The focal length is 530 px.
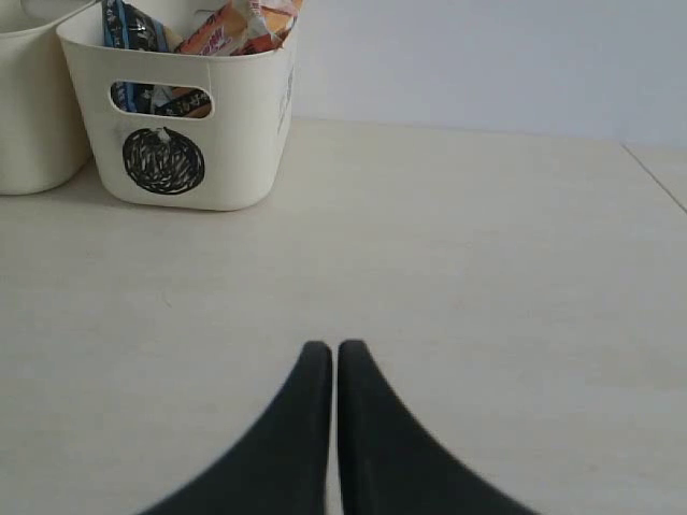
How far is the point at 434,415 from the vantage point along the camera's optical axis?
322mm

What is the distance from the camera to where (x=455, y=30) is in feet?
1.950

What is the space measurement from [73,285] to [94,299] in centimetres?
2.3

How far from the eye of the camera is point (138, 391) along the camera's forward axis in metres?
0.321

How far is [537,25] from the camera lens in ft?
1.926

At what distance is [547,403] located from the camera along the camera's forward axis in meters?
0.335

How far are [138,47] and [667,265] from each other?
0.508 meters

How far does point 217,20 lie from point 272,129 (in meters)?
0.106

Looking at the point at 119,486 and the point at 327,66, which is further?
the point at 327,66

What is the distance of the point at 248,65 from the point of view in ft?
1.285

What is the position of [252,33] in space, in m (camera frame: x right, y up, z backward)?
(-0.072, 0.177, -0.415)

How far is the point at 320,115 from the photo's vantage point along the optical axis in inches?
26.15

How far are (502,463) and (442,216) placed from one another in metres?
0.253

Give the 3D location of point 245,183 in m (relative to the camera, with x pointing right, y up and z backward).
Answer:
(-0.086, 0.065, -0.465)

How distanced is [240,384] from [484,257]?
0.770 ft

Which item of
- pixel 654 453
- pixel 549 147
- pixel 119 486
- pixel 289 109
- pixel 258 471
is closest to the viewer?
pixel 258 471

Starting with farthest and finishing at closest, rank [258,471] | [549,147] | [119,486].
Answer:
[549,147] → [119,486] → [258,471]

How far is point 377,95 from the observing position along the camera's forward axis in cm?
64.5

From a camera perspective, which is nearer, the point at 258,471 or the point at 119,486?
the point at 258,471

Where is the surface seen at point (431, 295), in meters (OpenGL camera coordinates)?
(0.068, -0.029, -0.409)

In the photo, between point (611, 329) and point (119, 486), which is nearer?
point (119, 486)

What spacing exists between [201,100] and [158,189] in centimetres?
8.7

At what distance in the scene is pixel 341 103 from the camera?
65.3cm
